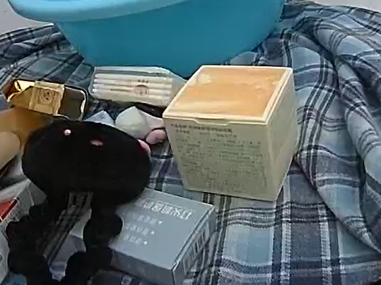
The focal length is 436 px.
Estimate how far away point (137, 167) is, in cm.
21.3
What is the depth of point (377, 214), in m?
0.195
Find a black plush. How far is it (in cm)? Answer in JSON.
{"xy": [86, 166], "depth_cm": 20.1}
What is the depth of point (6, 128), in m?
0.282
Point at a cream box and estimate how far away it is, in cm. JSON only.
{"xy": [235, 138], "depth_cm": 22.1}
